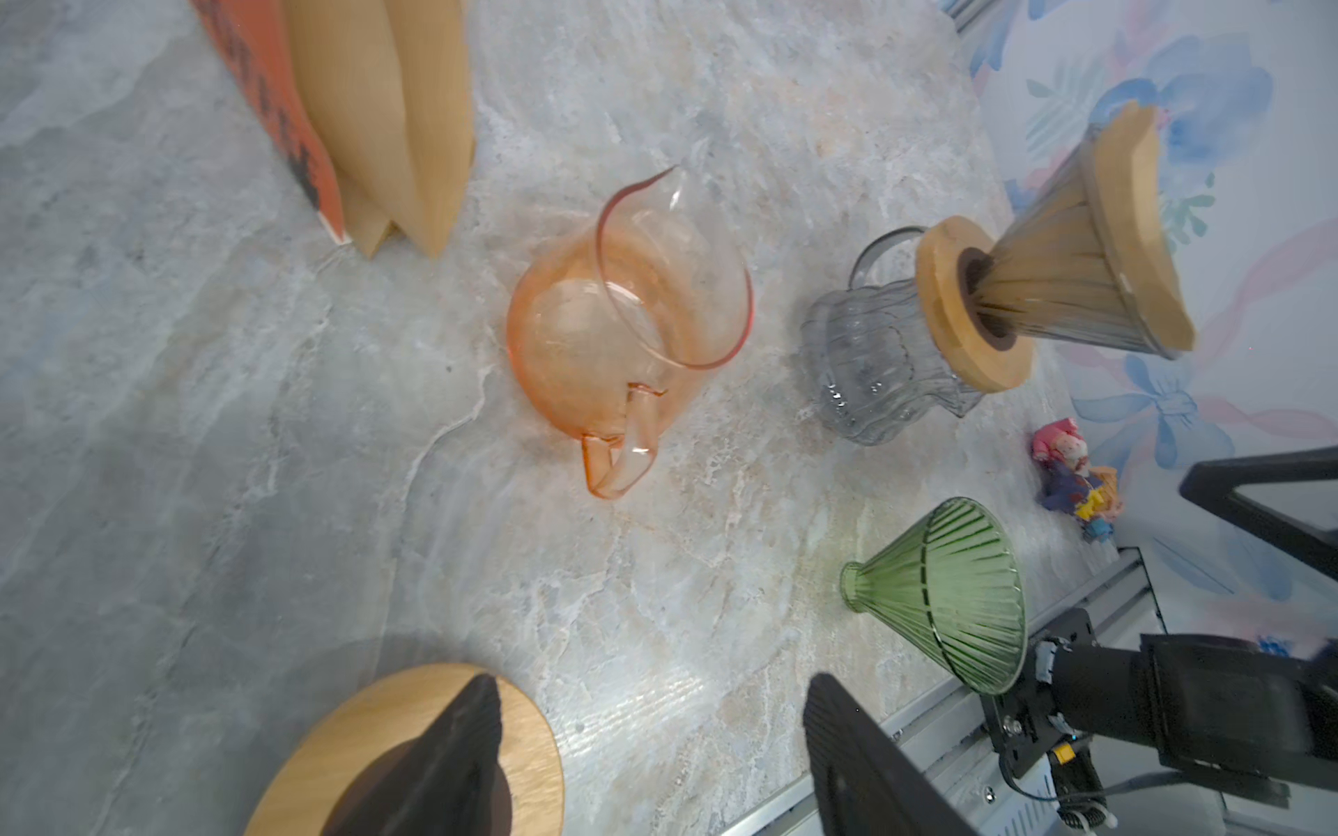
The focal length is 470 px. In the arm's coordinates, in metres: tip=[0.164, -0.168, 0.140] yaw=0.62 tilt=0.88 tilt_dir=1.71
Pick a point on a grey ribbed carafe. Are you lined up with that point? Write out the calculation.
Grey ribbed carafe: at (868, 370)
Where the gripper would land, going straight down: (503, 631)
Gap right in the image ≈ 0.203 m
Gap up in the image ≈ 0.139 m
Image right, in the arm's axes = (cos(yaw), sin(yaw)) = (cos(0.62), sin(0.62)) = (0.814, 0.581)
Image up, in the arm's axes = (-sin(yaw), cos(yaw)) = (-0.581, 0.814)
Move = gap right × image right + gap up × image up = 0.203 × (0.814, 0.581) + 0.139 × (-0.581, 0.814) = (0.084, 0.231) m
Target = tip + move = (0.164, -0.168) + (0.084, 0.231) = (0.248, 0.063) m
Length of the move = √(0.084² + 0.231²) = 0.246 m
Lined up (within 0.02 m)? 0.246 ≥ 0.02, so no
